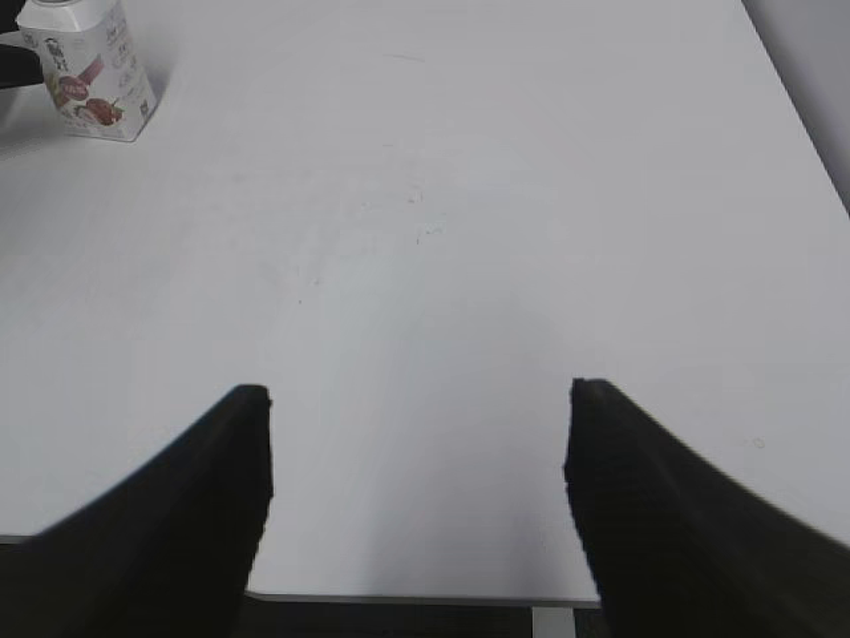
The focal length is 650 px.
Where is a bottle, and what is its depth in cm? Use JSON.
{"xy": [94, 79], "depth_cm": 44.7}
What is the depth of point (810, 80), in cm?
56.8
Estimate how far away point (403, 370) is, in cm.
39.1
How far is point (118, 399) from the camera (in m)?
0.374
